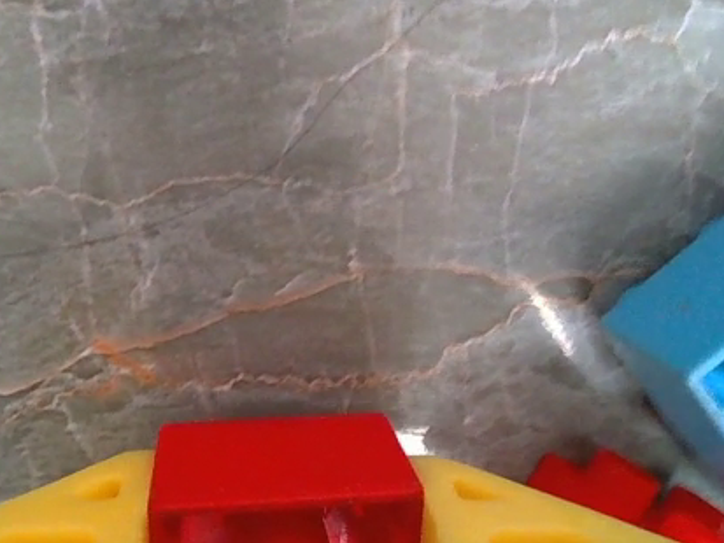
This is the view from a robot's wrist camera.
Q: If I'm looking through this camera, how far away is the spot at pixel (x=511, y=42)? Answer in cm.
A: 9.5
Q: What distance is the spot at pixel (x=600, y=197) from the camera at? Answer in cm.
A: 10.5
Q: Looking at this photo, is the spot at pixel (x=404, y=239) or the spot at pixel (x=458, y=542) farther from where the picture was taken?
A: spot at pixel (x=404, y=239)
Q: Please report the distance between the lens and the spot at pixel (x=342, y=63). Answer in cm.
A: 8.9
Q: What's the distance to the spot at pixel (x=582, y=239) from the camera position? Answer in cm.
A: 10.6
